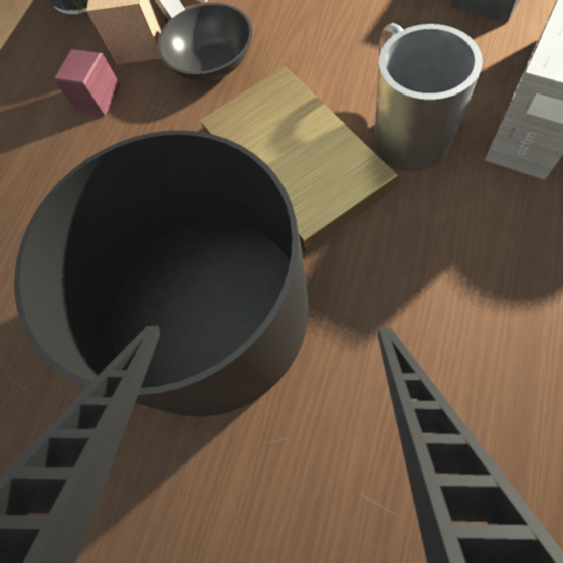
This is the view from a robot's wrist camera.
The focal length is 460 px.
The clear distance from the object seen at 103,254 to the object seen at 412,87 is 119 millimetres.
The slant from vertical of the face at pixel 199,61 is 90 deg.
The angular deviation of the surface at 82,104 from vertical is 0 deg.
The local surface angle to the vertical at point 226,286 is 90 deg.
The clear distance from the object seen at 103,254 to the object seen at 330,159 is 11 millimetres.
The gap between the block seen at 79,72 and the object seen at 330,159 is 113 millimetres.
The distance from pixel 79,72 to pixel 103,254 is 202 millimetres.
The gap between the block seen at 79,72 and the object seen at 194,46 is 52 millimetres.
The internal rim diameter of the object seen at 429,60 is 63 millimetres.
